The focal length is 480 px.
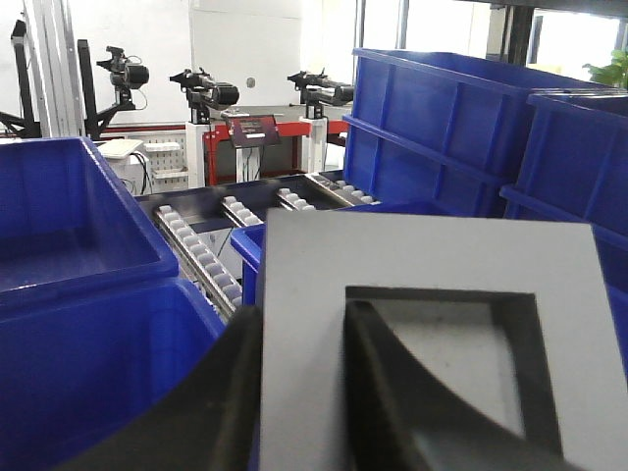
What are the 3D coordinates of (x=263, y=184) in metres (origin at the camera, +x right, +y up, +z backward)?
(-0.091, 0.069, -1.141)

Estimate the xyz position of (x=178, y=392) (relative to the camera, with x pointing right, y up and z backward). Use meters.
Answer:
(-0.020, -0.029, -0.080)

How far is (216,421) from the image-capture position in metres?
0.070

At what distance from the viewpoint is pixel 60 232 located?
35.10 inches

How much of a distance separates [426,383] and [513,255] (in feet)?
0.212

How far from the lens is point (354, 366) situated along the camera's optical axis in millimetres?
105

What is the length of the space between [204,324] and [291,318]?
0.342m

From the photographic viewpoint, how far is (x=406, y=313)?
0.131 m

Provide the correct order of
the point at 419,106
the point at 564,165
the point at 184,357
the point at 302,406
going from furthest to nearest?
the point at 419,106 > the point at 564,165 > the point at 184,357 > the point at 302,406

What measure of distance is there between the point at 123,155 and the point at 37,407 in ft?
4.731

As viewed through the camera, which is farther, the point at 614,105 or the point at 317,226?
the point at 614,105

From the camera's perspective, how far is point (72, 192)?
887mm

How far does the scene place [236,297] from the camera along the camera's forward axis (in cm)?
77.0

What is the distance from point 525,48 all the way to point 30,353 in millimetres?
1241

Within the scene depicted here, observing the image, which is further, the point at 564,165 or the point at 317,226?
the point at 564,165

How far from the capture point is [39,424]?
0.471 m

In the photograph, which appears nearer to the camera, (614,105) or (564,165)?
(564,165)

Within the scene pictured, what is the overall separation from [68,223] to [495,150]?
78.5 cm

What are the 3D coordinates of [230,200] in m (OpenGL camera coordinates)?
(-0.158, 0.029, -1.064)

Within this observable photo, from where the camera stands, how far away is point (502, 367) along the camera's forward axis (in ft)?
0.426

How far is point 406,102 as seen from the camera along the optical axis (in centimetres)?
103.8

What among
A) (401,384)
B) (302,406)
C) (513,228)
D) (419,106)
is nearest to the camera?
(401,384)

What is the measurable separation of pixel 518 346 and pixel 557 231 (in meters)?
0.034
